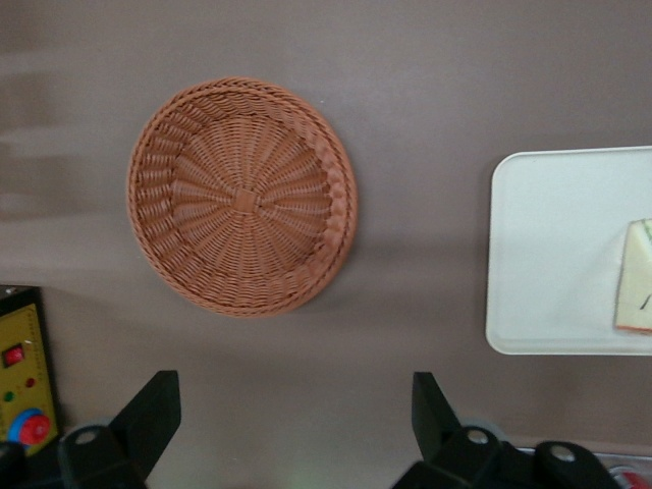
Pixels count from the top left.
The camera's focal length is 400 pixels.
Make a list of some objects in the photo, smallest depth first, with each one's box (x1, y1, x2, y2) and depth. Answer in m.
1. white rectangular tray: [486, 147, 652, 356], 0.492 m
2. brown wicker basket: [127, 77, 358, 317], 0.517 m
3. yellow black control box: [0, 285, 59, 455], 0.583 m

